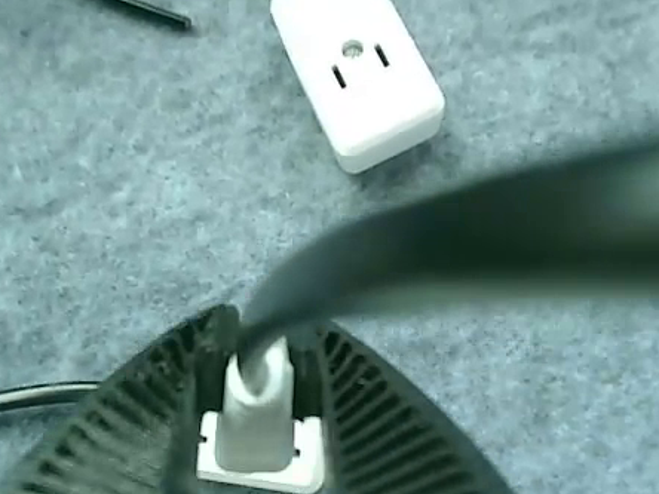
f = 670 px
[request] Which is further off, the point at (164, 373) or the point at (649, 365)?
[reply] the point at (649, 365)
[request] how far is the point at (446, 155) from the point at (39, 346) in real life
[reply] 4.8 in
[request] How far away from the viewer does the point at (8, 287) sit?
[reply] 7.2 in
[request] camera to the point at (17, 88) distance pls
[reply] 7.5 in
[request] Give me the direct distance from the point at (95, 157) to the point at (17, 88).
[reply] 1.3 in
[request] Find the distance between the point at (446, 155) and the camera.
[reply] 7.1 in
